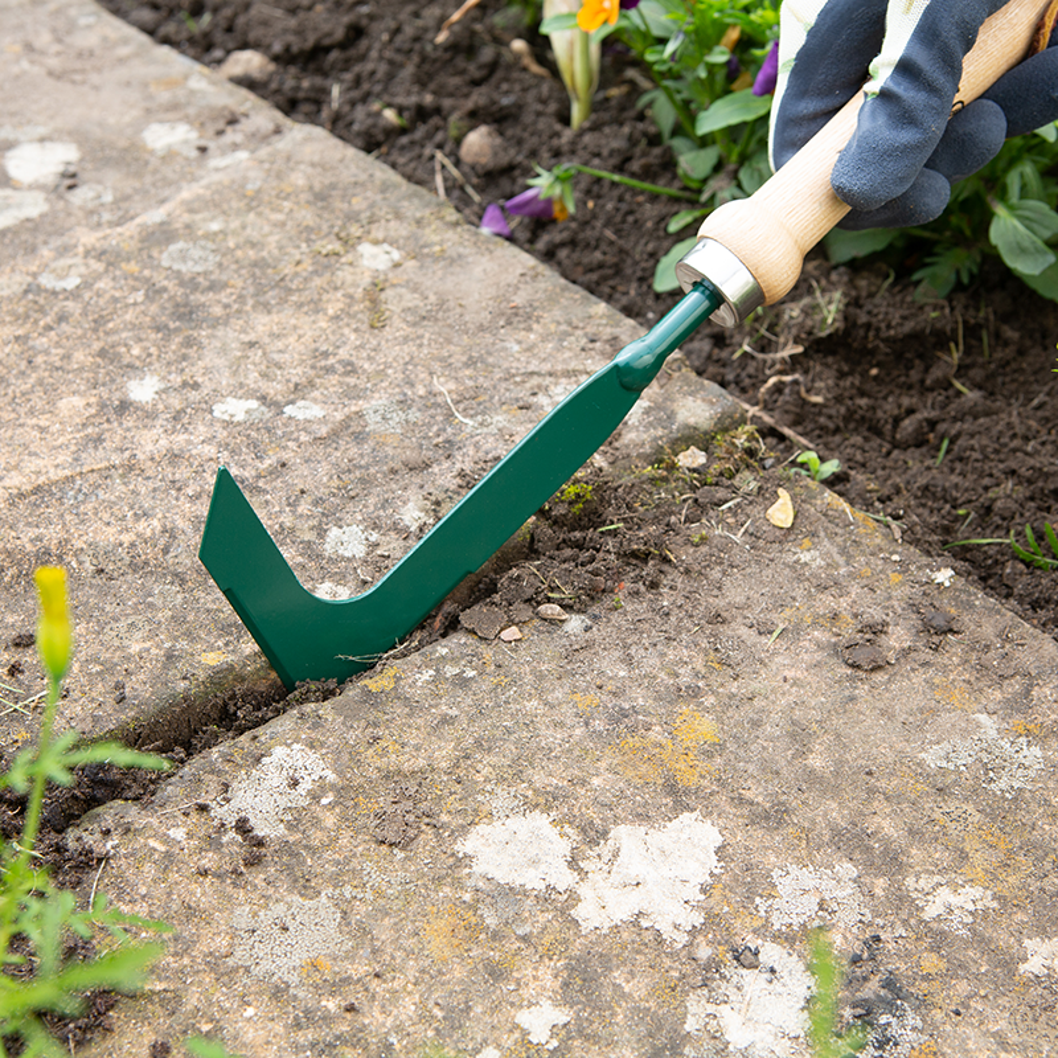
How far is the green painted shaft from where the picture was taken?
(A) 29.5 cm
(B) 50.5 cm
(B) 50.5 cm
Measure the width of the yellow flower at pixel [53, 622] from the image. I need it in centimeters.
0.7 cm
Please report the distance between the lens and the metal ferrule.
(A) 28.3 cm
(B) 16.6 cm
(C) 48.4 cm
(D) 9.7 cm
(C) 48.4 cm
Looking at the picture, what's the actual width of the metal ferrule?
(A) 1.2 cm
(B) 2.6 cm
(B) 2.6 cm
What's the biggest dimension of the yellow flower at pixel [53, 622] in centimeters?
2.5 cm
